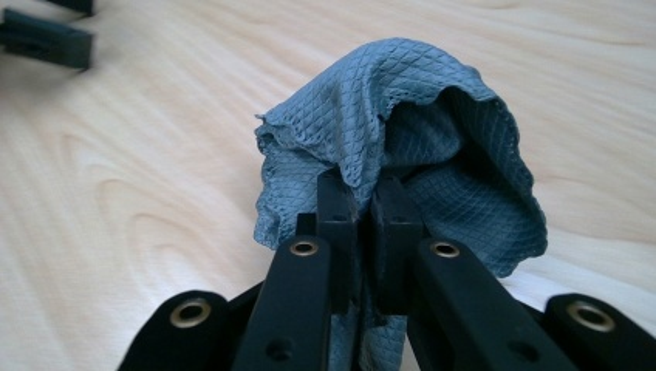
Depth-wise, of the surface at (573, 158) and the surface at (367, 141), the nearer is the surface at (367, 141).
Between the surface at (378, 201) and the surface at (62, 319), the lens is nearest to the surface at (378, 201).
When the surface at (585, 156) and the grey-blue waffle-textured cloth located at (401, 146) are compared by distance to the camera, the closer is the grey-blue waffle-textured cloth located at (401, 146).
The scene depth at the surface at (506, 57) is 17.3 cm.
Relative to the camera, the surface at (268, 147) sits at a depth of 11.1 cm.
